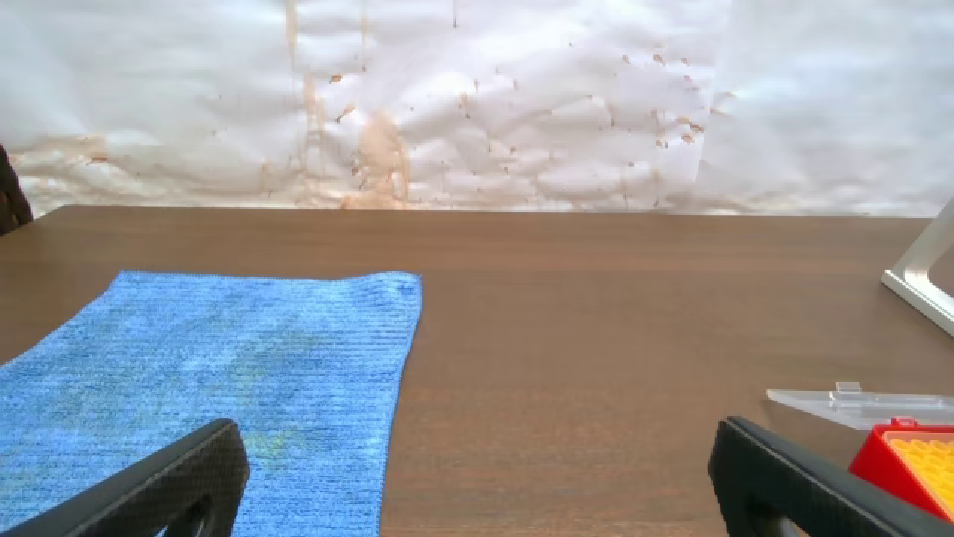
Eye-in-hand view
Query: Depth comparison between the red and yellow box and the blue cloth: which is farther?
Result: the blue cloth
